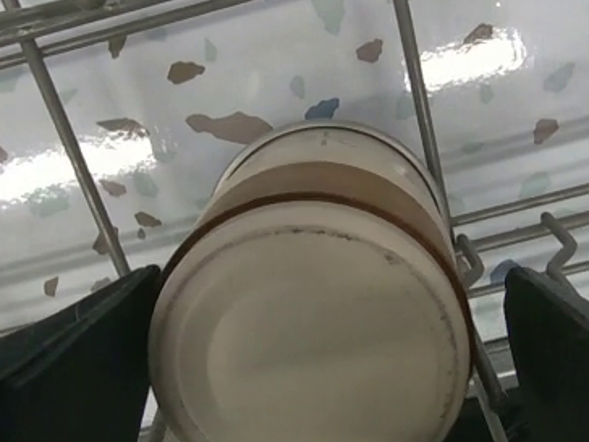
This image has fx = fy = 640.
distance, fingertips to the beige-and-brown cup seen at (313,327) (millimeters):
31
